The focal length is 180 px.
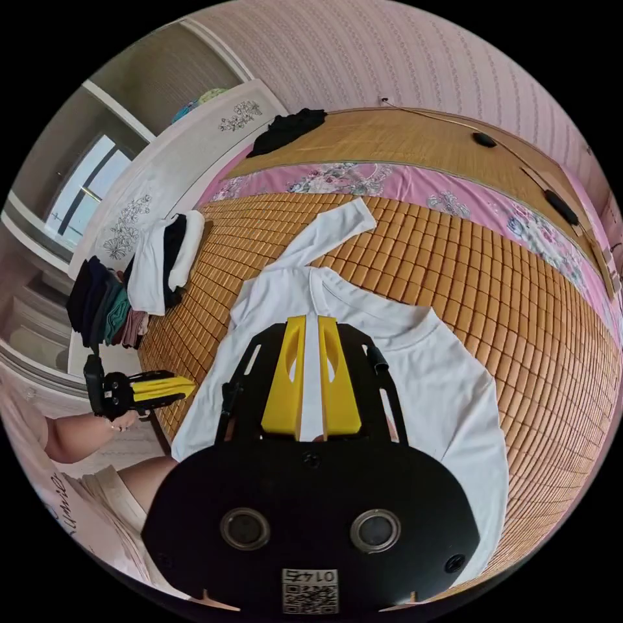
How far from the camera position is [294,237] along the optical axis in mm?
416

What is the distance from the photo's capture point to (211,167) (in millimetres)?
817

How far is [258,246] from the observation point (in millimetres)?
457

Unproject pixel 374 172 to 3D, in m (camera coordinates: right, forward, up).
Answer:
(0.178, 0.402, 0.411)

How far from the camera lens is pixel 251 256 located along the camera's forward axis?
1.487 feet

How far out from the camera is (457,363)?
0.208m

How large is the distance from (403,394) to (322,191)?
0.528 meters

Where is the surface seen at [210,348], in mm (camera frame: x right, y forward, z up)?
(-250, 404, -74)

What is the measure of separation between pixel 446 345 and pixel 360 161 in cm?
58.9

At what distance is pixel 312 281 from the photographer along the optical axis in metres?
0.339

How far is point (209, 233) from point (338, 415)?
30.96 inches

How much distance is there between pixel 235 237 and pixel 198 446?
23.80 inches

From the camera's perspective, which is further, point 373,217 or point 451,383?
point 373,217

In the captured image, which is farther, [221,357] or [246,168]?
[246,168]

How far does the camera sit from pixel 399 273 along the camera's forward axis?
0.955ft

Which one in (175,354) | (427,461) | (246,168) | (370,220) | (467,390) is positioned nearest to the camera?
(427,461)

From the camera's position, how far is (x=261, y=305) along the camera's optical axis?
1.204 feet

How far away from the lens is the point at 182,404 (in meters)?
0.386

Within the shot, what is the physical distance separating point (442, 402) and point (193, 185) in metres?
1.456

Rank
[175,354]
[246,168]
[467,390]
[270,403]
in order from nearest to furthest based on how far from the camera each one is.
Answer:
1. [270,403]
2. [467,390]
3. [175,354]
4. [246,168]

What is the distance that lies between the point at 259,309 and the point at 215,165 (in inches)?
46.74

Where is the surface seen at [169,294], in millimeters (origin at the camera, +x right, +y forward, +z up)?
(-459, 478, 74)

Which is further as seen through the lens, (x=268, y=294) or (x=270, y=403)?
(x=268, y=294)
